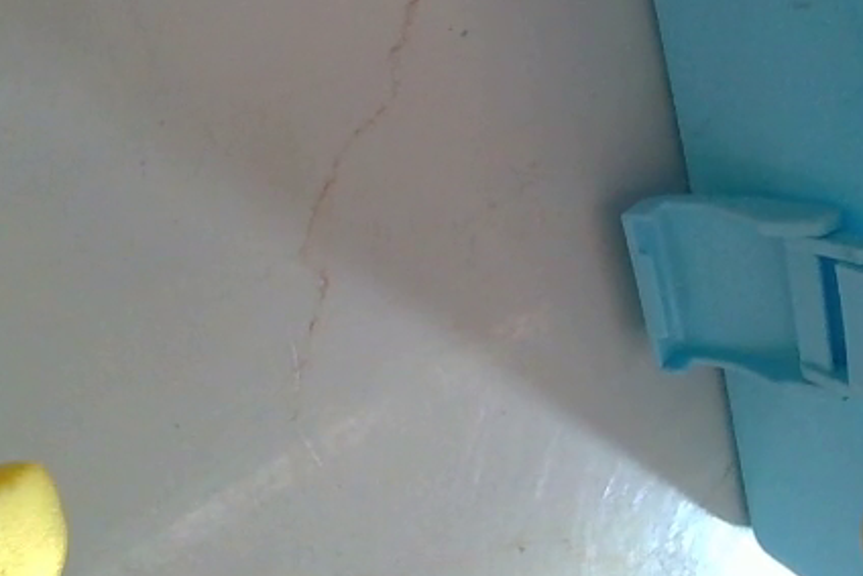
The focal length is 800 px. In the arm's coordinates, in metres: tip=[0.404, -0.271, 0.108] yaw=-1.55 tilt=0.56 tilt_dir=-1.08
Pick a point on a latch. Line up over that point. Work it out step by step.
Latch: pixel (754, 283)
Going straight down, the gripper lands at: (263, 304)
Error right in the image ≈ 0.105 m
Error up in the image ≈ -0.003 m
Image right, in the arm's axes = (cos(yaw), sin(yaw)) = (cos(-1.55), sin(-1.55)) = (0.021, -1.000)
Image up, in the arm's axes = (-sin(yaw), cos(yaw)) = (1.000, 0.021)
Move = error right * image right + error up * image up = 0.105 * (0.021, -1.000) + (-0.003) * (1.000, 0.021) = (-0.001, -0.105) m
Goal = tip + move = (0.404, -0.271) + (-0.001, -0.105) = (0.403, -0.376) m
Distance to move = sqrt((-0.001)^2 + (-0.105)^2) = 0.105 m
Lined up to begin with (within 0.02 m)? 0.105 >= 0.02, so no
